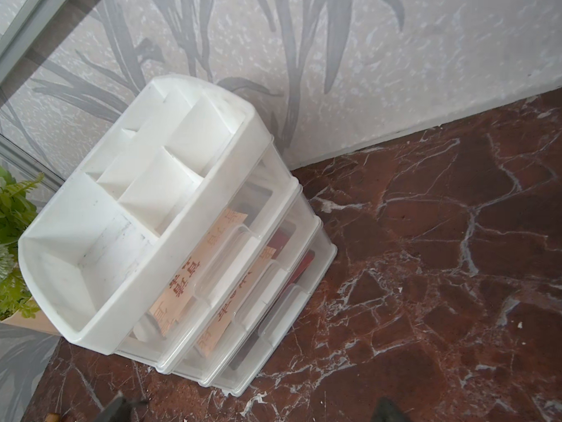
(1) The white organiser near (x=185, y=162) width?
A) 62.7 cm B) 30.9 cm
Solution: B
